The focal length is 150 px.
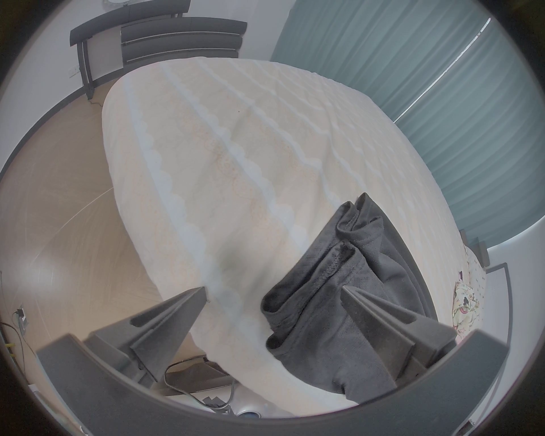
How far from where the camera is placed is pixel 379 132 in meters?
0.38

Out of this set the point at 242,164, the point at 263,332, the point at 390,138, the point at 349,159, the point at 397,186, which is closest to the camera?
the point at 263,332

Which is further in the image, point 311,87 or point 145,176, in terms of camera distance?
point 311,87

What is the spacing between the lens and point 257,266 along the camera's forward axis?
0.11m

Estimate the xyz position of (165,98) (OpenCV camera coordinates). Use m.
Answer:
(-0.144, -0.162, 0.138)

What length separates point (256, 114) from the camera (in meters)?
0.18

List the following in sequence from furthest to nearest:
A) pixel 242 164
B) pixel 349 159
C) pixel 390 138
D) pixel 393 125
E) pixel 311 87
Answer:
pixel 393 125 → pixel 390 138 → pixel 311 87 → pixel 349 159 → pixel 242 164

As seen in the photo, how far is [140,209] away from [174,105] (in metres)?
0.15

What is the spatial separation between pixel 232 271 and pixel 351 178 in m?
0.20

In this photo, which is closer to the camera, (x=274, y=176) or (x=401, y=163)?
(x=274, y=176)

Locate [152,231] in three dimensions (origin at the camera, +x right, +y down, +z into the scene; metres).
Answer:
(-0.089, 0.010, 0.092)

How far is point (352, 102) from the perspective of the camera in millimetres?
437

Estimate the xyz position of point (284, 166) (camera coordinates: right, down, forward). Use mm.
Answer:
(14, -57, 156)

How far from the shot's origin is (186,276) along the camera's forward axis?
91 millimetres

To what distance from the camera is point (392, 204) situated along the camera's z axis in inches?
8.76

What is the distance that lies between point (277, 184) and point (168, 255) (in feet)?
0.37

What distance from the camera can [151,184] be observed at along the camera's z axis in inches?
3.95

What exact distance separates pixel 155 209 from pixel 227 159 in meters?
0.08

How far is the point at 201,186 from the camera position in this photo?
0.11m

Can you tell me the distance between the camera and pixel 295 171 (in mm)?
159

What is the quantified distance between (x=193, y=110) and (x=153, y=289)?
0.20 m

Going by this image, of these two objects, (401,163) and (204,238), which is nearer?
(204,238)

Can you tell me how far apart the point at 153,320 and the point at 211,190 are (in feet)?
0.32
